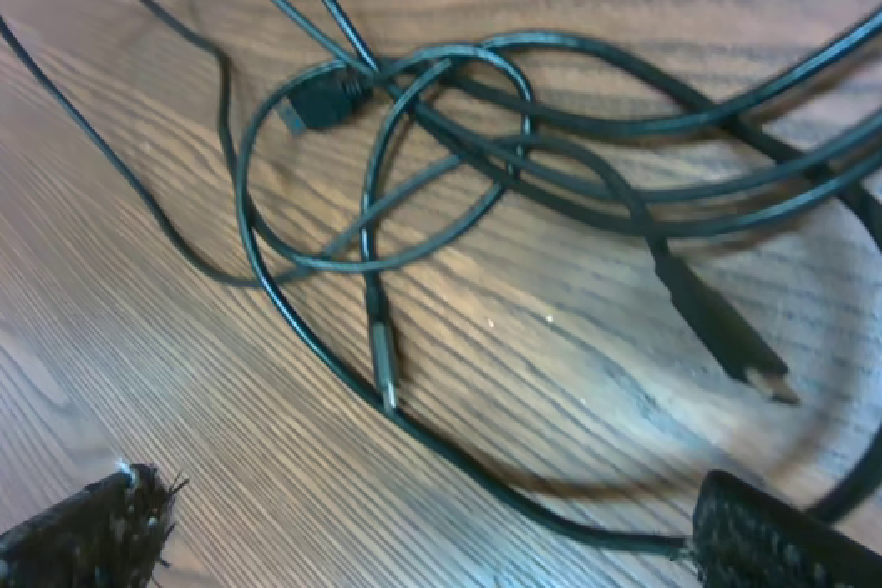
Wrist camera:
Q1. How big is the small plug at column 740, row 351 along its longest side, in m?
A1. around 0.048 meters

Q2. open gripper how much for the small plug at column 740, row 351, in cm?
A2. around 1.2 centimeters

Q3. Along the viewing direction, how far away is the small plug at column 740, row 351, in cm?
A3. around 13.8 centimeters

